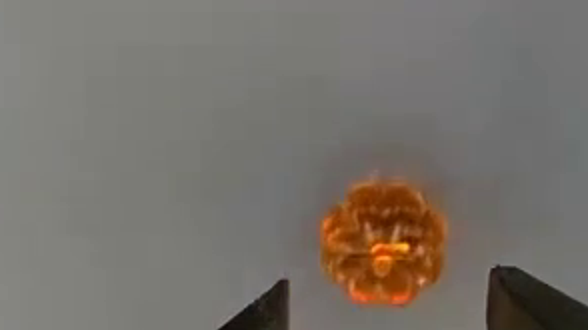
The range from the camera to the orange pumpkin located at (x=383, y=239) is 11.9 centimetres.
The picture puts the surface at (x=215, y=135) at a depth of 13.0 centimetres.
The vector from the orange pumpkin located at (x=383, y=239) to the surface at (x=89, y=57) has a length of 6.7 centimetres.
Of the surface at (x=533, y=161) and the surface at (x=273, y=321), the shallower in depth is the surface at (x=273, y=321).
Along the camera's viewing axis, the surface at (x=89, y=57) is 12.9 centimetres out.
